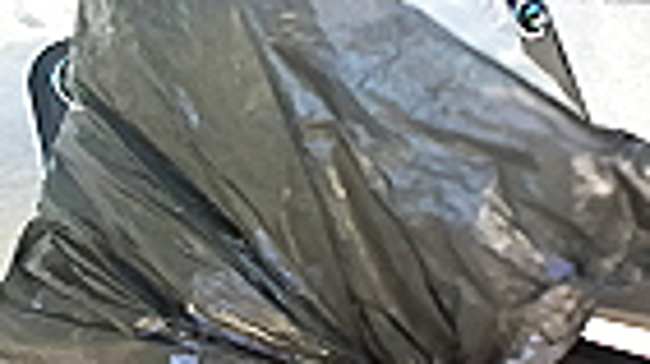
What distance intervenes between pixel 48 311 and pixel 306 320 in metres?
0.101

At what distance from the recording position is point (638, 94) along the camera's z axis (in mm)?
1126

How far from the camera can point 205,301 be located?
13.8 centimetres

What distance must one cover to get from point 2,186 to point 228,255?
2.195ft

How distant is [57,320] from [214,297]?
0.222 feet

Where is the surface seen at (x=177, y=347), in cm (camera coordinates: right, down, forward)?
(-5.4, 6.0, 15.1)

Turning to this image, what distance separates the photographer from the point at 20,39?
66.7cm

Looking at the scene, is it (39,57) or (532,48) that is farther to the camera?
(532,48)

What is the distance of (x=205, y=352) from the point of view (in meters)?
0.147

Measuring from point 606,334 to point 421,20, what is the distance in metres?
0.160

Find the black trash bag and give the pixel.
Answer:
(288, 191)

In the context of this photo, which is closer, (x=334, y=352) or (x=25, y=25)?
(x=334, y=352)

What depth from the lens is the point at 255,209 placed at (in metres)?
0.140

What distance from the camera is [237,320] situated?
5.41 inches

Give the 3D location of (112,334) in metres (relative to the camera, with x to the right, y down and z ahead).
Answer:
(-0.077, 0.056, 0.152)

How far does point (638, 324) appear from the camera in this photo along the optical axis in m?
0.189

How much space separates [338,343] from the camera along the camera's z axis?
13.8 cm

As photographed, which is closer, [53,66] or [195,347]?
[195,347]
